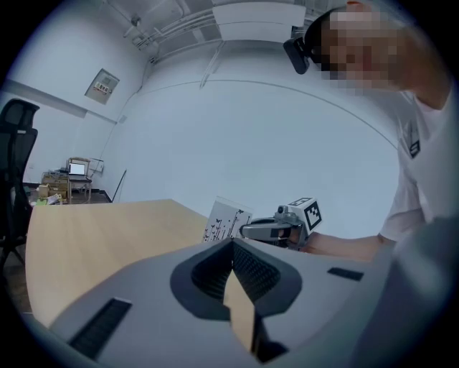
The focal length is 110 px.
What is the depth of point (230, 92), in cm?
81.5
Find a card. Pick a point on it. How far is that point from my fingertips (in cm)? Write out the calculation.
Where the fingertips would meet: at (237, 233), depth ≈ 11.0 cm
Card: at (225, 221), depth ≈ 20.6 cm
Forward = object depth − fingertip depth = 20.6 − 11.0 = 9.6 cm
Right of the fingertips ≈ -1.6 cm
Down from the fingertips ≈ 1.9 cm
Straight-line distance = √(forward² + right² + down²) = √(9.6² + (-1.6)² + 1.9²) = 9.9 cm
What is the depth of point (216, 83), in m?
0.852
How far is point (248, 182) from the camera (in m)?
0.772
